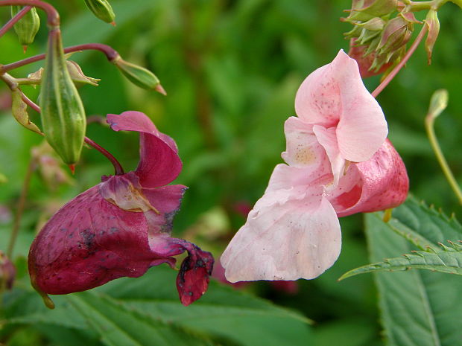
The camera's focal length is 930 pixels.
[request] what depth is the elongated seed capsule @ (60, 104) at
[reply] approx. 13.6 centimeters
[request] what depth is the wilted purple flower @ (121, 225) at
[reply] approx. 15.2 centimeters
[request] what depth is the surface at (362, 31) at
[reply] approx. 16.4 centimeters
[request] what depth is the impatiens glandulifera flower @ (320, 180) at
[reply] approx. 16.3 centimeters
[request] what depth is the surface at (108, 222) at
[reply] approx. 15.2 centimeters
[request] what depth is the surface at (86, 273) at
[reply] approx. 15.2 centimeters
